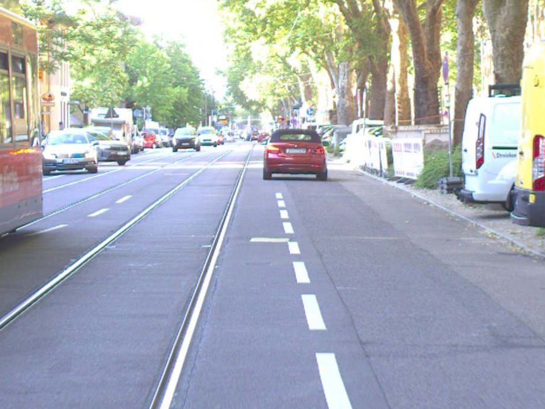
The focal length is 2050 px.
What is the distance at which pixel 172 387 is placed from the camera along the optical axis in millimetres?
12133

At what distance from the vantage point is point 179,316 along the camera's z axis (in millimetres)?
16563

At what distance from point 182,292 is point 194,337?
151 inches

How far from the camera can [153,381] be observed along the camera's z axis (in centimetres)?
1240

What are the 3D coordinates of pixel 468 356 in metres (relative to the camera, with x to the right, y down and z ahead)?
(1.33, 1.02, 13.86)

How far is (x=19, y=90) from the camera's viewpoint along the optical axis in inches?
955

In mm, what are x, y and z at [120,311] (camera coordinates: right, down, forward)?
(-1251, 881, 16922)

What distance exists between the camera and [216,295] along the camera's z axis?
18.7 m

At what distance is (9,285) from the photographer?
1982 cm

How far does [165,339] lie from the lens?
1482 centimetres

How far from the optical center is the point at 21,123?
945 inches

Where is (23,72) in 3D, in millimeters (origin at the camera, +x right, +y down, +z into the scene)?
(-3042, -1603, 24983)

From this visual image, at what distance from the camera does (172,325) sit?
15.8 m

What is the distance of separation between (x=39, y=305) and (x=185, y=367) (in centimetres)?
465
